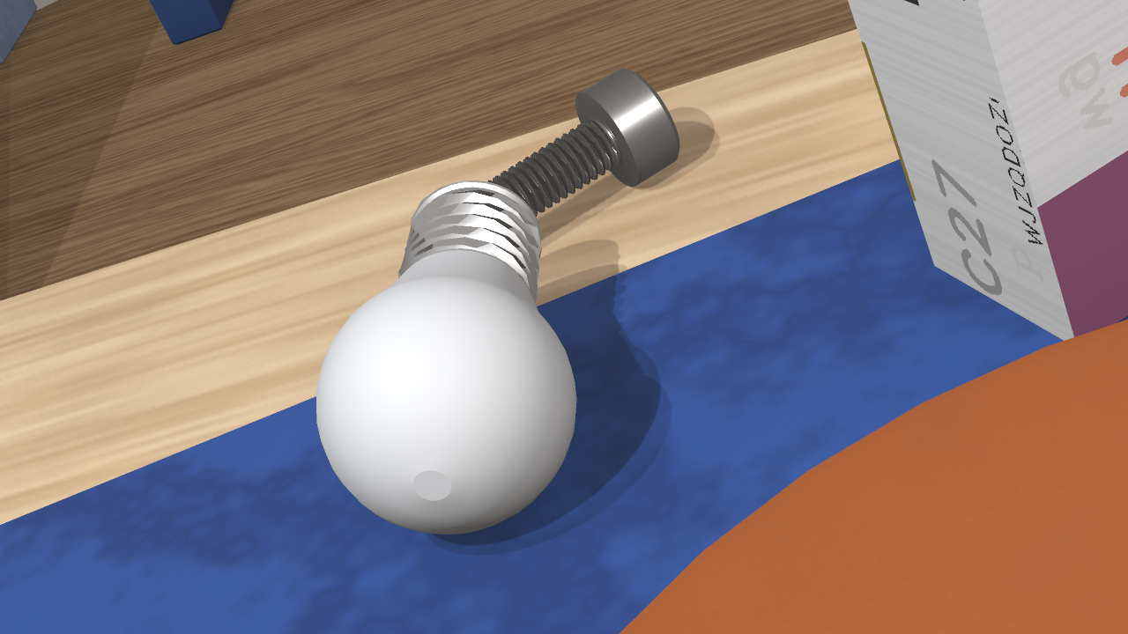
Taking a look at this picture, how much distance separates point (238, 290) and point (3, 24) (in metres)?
2.355

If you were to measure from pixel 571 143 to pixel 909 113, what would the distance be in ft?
0.326

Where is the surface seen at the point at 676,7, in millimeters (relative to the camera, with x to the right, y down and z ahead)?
(114, -315, 1982)

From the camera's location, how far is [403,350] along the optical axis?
0.310 meters

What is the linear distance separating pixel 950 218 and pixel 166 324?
192mm

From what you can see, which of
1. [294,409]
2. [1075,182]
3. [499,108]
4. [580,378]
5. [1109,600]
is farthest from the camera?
[499,108]

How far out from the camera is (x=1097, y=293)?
311 mm

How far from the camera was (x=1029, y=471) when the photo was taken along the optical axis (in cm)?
27.0

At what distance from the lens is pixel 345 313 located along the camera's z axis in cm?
41.5

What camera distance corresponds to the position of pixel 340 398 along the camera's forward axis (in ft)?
1.030

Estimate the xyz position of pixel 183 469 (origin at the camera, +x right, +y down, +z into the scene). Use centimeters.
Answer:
(-7.5, 3.0, 38.6)

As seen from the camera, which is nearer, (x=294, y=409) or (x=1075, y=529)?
(x=1075, y=529)

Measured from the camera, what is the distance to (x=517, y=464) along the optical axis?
0.313 m

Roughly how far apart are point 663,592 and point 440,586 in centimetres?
6.7

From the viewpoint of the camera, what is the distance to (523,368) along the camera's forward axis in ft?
1.025

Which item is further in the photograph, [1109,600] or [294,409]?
[294,409]

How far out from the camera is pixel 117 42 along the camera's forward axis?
2530 mm

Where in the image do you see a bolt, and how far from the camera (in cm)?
(602, 142), 40.4 cm
